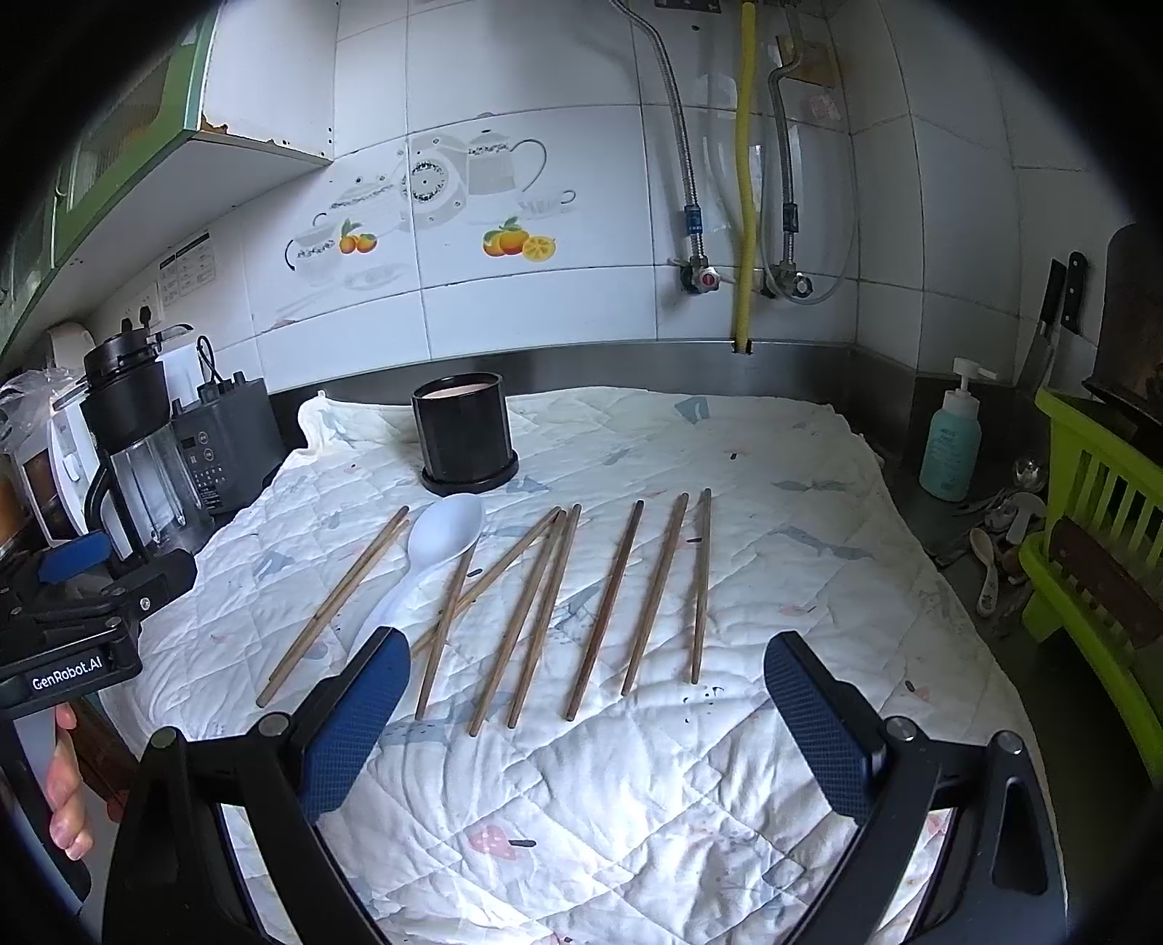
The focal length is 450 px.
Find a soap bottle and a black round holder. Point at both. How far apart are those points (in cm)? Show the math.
Soap bottle: at (954, 431), depth ≈ 36.5 cm
Black round holder: at (462, 418), depth ≈ 43.5 cm
Offset across the image ≈ 53.5 cm
Depth offset = 43.5 - 36.5 = 7.0 cm
Straight-line distance = √(offset across the image² + depth offset²) = √(53.5² + 7.0²) = 54.0 cm
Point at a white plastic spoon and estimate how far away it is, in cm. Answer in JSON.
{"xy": [450, 523], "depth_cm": 39.6}
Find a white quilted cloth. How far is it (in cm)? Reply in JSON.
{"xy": [672, 815], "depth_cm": 18.1}
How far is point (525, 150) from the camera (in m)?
0.466
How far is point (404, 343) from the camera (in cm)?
60.3
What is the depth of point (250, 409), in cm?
50.5
